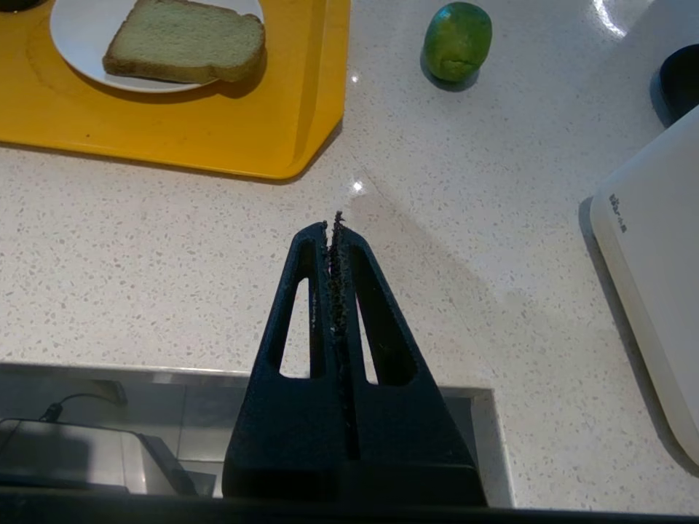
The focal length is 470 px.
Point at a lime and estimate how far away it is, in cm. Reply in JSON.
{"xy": [456, 44], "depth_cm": 43.7}
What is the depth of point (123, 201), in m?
0.380
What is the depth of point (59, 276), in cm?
34.6
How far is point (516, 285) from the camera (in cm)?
38.1
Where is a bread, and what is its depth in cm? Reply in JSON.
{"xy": [184, 41], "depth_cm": 42.5}
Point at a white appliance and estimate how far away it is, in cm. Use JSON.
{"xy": [670, 201], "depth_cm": 32.0}
